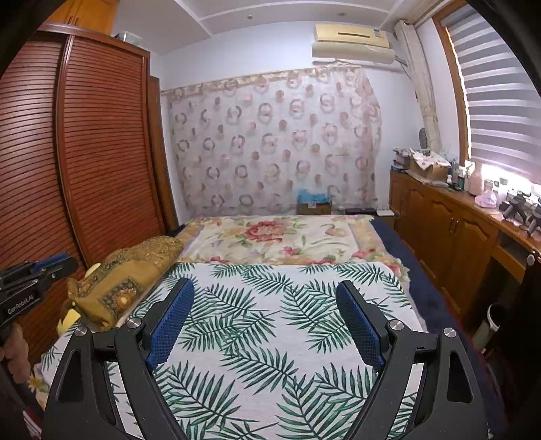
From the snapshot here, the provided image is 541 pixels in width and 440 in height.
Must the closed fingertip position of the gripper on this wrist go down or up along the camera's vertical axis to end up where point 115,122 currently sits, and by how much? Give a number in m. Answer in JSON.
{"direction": "up", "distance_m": 0.619}

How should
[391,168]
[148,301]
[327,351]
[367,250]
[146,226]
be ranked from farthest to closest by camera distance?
[391,168] > [146,226] > [367,250] > [148,301] > [327,351]

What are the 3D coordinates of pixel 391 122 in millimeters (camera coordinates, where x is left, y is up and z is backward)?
(-1331, 1078, -1708)

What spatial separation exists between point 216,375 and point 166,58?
2.909 meters

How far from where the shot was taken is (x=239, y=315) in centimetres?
34.1

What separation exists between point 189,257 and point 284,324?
86.7 centimetres

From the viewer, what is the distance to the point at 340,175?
200.1 cm

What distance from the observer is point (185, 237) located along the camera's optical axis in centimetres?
128.1

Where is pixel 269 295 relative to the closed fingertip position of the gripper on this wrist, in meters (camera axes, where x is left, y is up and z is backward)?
(-0.008, -0.099, -0.256)

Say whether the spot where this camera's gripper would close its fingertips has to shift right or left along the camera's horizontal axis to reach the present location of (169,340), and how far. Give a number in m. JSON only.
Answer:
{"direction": "left", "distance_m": 0.045}

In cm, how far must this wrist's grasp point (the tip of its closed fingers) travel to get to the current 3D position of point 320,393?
19.5

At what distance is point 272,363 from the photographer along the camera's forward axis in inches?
9.63

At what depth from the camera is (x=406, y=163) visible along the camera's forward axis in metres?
1.555

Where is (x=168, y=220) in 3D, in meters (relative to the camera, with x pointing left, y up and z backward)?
(0.729, 0.032, -1.456)

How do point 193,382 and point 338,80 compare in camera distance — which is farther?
point 338,80

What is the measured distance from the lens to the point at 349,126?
1.800 metres

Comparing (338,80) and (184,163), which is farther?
(184,163)

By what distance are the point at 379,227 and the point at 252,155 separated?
1.423 metres

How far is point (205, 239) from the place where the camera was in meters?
1.282

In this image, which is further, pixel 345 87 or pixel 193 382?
pixel 345 87

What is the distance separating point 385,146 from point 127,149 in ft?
7.475

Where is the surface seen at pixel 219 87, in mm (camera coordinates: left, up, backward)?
(486, 1446, -1824)

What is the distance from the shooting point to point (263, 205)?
2240 millimetres

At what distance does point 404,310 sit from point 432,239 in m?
1.361

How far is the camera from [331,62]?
1.569m

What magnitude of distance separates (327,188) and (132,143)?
1.809 metres

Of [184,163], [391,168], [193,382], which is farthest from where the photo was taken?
[184,163]
